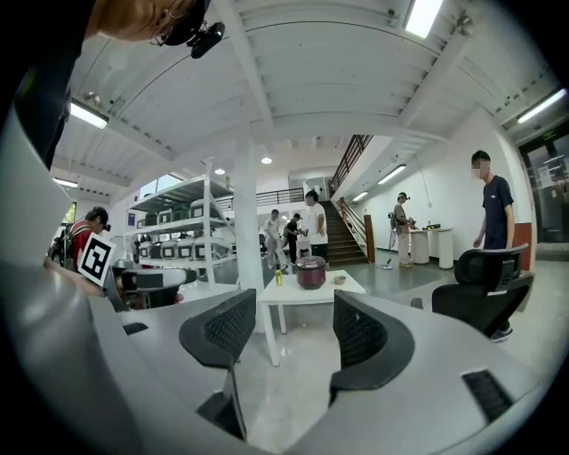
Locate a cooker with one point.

<311, 272>

